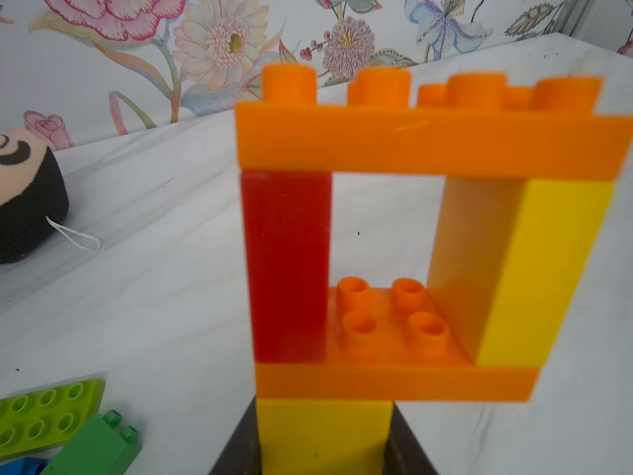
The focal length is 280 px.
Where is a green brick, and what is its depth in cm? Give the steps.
Position in the image: (28, 423)
Edges: (27, 393), (41, 450)
Apparent size = sqrt((41 - 27)^2 + (450 - 393)^2) = 59 px
Actual size: about 3.3 cm
Depth = focal length * actual size / apparent size = 280 * 3.3 / 59 = 15.7 cm
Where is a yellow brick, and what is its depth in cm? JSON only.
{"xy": [322, 439], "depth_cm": 6.8}
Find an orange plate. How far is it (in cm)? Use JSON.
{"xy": [380, 366], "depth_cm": 6.1}
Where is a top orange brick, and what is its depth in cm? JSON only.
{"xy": [546, 148], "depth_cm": 4.8}
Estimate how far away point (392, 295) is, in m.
0.08
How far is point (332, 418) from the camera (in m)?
0.07
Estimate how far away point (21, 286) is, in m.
0.24
